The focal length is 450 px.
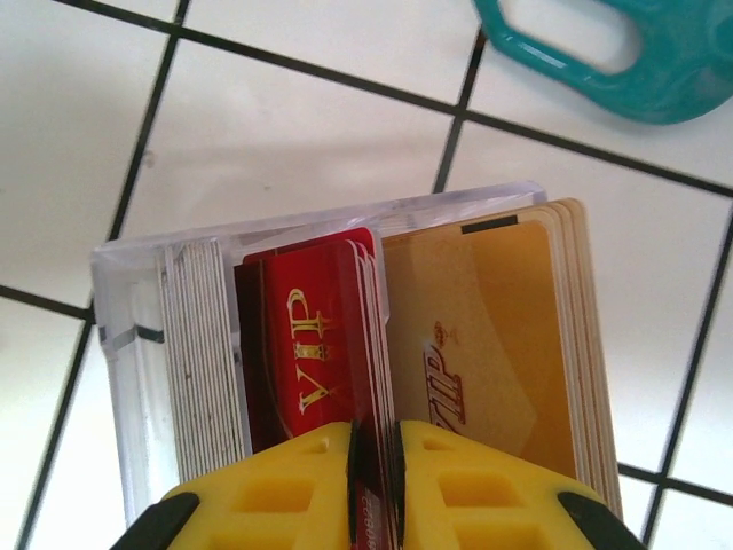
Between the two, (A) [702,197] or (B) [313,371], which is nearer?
(B) [313,371]

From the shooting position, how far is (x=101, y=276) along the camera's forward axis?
0.150m

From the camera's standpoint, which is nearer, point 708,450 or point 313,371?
point 313,371

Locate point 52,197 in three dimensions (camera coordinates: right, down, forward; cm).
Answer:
(-10.5, -2.7, 15.0)

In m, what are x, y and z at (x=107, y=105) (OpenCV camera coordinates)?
(-0.087, -0.058, 0.150)

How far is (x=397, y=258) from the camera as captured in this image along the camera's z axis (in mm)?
95

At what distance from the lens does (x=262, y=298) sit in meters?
0.101

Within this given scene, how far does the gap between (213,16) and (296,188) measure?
0.065 m

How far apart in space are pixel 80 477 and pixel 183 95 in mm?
132

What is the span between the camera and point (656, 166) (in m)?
0.152

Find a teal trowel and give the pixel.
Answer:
[584,59]

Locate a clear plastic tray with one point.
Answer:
[139,332]

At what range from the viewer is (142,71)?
0.151 metres

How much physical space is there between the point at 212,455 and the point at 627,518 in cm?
13.9

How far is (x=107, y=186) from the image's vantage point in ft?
0.493

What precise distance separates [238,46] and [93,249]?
0.084 m

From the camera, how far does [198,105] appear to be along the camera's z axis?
15.1 cm

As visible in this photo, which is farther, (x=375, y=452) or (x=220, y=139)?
(x=220, y=139)

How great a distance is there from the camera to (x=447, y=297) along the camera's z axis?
0.291 ft
